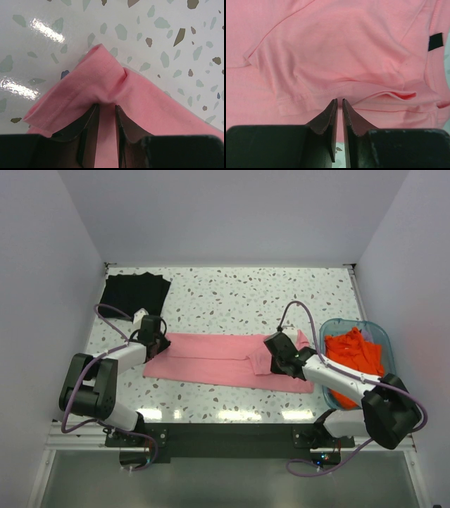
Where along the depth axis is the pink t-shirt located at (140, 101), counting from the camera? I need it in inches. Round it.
~6 inches
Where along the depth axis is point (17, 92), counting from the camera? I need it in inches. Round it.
~5 inches
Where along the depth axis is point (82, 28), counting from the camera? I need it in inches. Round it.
~5 inches
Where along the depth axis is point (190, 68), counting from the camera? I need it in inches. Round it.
~7 inches
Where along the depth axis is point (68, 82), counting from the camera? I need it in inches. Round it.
~5 inches
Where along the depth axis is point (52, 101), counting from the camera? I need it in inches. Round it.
~5 inches
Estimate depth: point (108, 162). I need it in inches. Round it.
~7 inches
